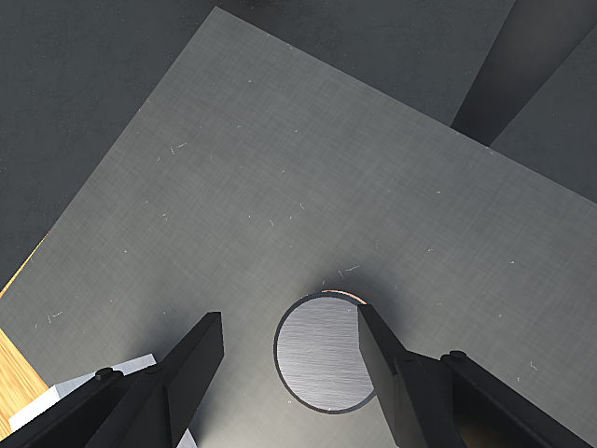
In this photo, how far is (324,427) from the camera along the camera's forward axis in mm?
254

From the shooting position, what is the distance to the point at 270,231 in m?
0.29

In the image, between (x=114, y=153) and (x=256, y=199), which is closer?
(x=256, y=199)

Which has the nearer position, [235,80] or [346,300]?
[346,300]

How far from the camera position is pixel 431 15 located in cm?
100.4

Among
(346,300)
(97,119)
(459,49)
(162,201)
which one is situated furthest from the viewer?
(97,119)

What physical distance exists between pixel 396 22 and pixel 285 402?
1144 millimetres

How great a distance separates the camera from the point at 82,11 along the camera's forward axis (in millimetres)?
1338

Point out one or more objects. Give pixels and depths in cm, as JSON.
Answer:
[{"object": "can", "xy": [323, 353], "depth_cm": 23.1}]

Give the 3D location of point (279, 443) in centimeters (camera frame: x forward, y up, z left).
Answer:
(25.9, -17.8, 1.5)

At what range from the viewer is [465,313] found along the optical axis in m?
0.25

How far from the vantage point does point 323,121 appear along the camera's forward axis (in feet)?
0.98

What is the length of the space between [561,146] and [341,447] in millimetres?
984

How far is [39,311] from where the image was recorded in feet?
1.08

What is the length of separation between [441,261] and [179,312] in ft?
0.77

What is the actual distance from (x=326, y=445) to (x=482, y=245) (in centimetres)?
20.0

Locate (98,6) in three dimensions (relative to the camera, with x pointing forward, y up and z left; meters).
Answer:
(1.324, 0.901, 0.828)

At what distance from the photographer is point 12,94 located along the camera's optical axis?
1.34m
